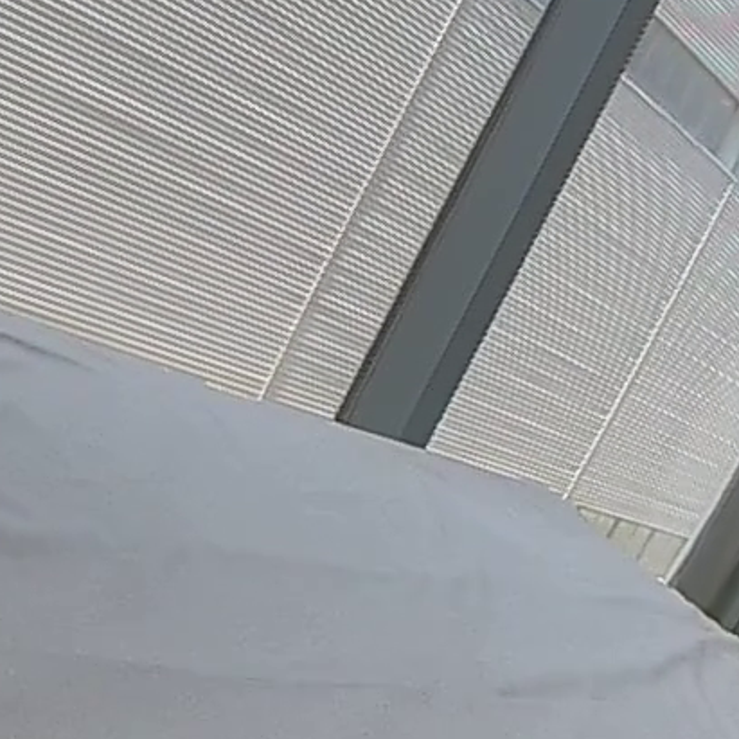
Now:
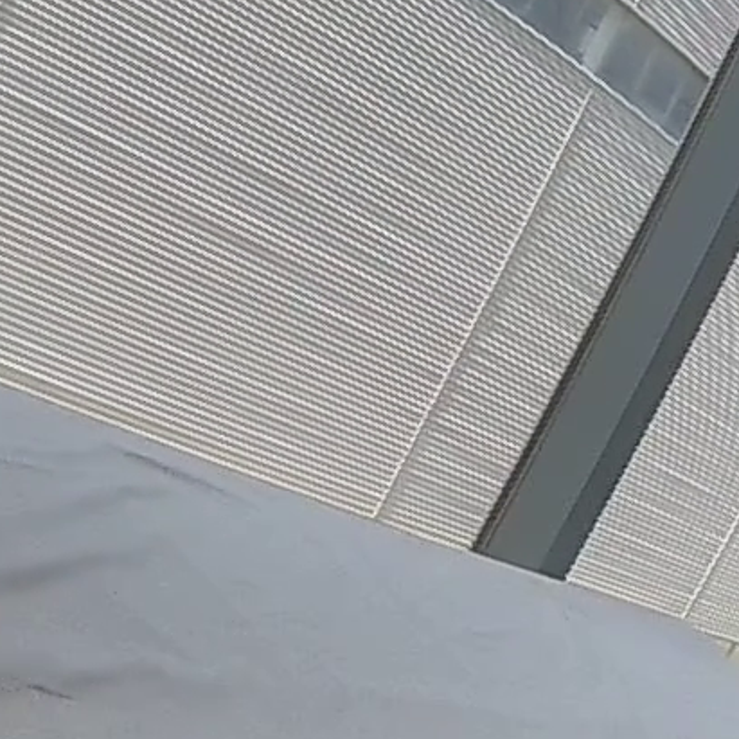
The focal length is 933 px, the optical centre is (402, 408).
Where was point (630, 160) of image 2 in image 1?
[503, 35]
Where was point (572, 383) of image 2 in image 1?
[431, 254]
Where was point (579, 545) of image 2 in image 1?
[439, 414]
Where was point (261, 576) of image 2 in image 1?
[109, 441]
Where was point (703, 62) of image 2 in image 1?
out of view
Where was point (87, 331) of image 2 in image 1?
out of view
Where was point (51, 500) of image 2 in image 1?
out of view
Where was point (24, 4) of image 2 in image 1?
out of view
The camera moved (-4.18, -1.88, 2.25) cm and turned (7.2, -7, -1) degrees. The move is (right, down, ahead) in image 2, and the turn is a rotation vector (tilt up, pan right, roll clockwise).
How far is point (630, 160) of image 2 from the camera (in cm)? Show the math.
In image 1: (503, 35)
Lens distortion: too large to triangulate
Estimated depth ≈ 149.6 cm
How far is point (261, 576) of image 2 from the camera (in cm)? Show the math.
In image 1: (109, 441)
Lens distortion: too large to triangulate
Estimated depth ≈ 85.5 cm
